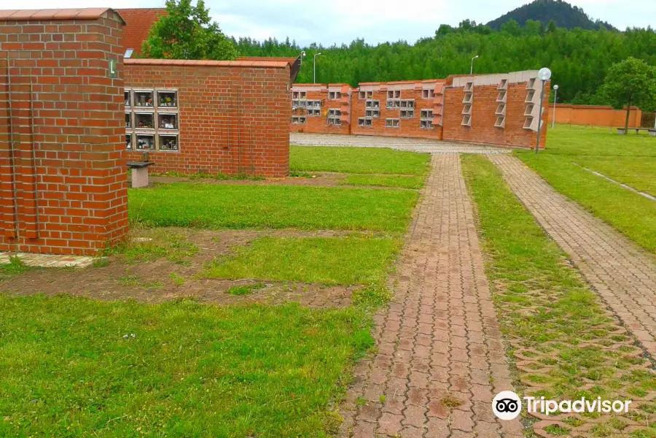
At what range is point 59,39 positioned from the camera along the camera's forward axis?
6570 mm

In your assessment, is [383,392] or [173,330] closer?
[383,392]

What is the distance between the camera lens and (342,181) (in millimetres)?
14133

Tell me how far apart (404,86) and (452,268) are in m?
32.9

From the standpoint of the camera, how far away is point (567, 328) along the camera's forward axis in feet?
15.9

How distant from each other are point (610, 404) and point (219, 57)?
2236cm

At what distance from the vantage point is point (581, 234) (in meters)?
8.76

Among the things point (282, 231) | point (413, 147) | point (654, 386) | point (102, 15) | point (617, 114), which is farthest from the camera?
point (617, 114)

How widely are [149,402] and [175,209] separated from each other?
21.5ft

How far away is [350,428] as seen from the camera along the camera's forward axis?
320cm

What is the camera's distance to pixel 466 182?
48.9 feet

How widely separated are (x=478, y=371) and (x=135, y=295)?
9.90 feet

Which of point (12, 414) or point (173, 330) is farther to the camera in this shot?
point (173, 330)

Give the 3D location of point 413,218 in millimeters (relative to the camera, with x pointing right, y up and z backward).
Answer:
(1357, 6, -9688)

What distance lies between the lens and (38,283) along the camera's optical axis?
5.64m

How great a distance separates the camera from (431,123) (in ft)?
120

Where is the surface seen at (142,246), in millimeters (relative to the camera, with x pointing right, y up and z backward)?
(-2137, -315, -7043)

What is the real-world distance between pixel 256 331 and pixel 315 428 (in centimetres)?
138

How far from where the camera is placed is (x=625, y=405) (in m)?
3.54

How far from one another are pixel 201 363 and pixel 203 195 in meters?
7.67

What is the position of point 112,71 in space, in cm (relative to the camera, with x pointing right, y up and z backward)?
(-238, 163, -677)

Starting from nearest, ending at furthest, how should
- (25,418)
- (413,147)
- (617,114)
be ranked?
(25,418), (413,147), (617,114)

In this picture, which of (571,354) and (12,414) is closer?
(12,414)
